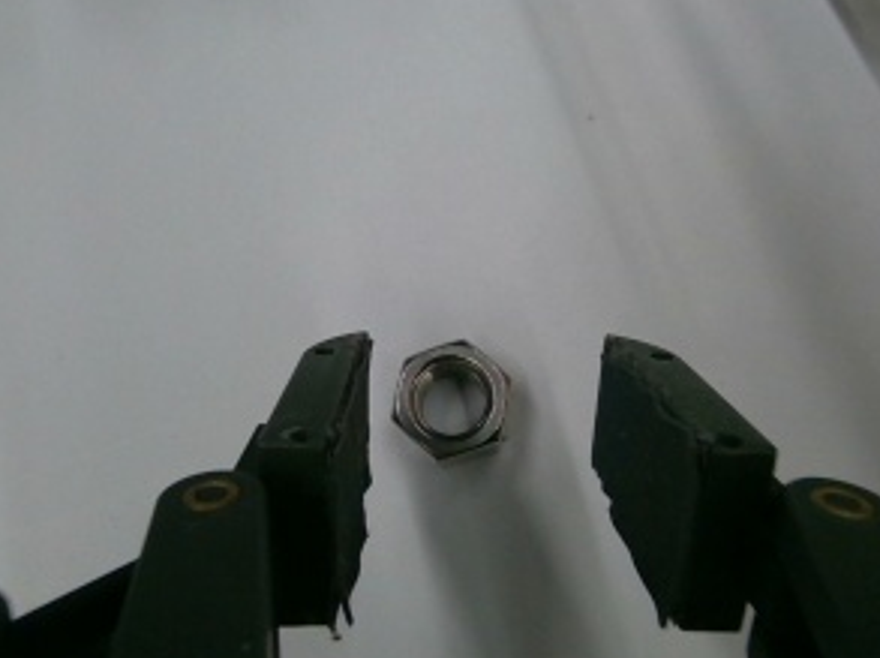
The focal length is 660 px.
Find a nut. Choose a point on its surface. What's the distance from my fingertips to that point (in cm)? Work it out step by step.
Where the fingertips would meet: at (471, 374), depth ≈ 11.2 cm
Nut: at (455, 359), depth ≈ 12.4 cm
Forward = object depth - fingertip depth = 12.4 - 11.2 = 1.2 cm
Right of the fingertips ≈ -0.2 cm
Down from the fingertips ≈ -0.2 cm
Distance = sqrt(forward^2 + right^2 + down^2) = sqrt(1.2^2 + (-0.2)^2 + (-0.2)^2) = 1.2 cm
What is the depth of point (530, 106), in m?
0.148
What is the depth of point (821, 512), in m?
0.064
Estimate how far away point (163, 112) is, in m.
0.159
